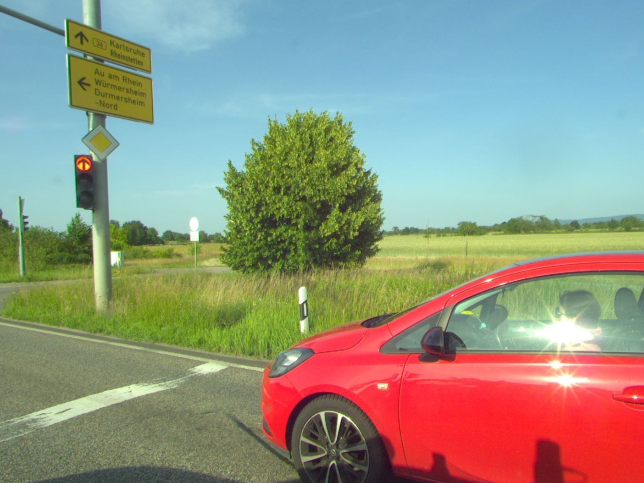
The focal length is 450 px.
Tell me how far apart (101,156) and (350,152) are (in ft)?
38.5

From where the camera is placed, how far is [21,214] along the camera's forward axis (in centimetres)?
2345

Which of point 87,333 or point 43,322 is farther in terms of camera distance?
point 43,322

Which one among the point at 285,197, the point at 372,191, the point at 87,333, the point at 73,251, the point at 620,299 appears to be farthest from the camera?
the point at 73,251

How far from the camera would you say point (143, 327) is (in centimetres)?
831

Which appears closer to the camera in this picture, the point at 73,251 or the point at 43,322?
the point at 43,322

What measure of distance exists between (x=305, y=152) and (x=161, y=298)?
9774 millimetres

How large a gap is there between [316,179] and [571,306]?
15.2 metres

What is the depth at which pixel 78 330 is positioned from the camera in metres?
8.79

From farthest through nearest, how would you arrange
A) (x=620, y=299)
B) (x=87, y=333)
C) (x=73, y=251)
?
(x=73, y=251), (x=87, y=333), (x=620, y=299)

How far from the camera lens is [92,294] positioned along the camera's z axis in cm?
1105

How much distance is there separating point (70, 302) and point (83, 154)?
133 inches

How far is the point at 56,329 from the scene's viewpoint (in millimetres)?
8942

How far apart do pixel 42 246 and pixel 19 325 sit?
22.8 meters

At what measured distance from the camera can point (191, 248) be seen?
67.9 metres

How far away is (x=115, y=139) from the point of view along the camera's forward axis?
1062 cm

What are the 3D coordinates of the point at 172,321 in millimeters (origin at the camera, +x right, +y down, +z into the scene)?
(-2854, 1482, 8697)

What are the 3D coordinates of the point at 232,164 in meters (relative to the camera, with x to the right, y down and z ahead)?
(-3.69, -3.05, 18.82)

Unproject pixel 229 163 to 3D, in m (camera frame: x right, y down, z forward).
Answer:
(-3.79, -3.09, 18.68)

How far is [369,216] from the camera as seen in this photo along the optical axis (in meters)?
18.2

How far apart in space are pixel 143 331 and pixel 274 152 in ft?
37.7

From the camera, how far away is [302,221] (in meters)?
17.4
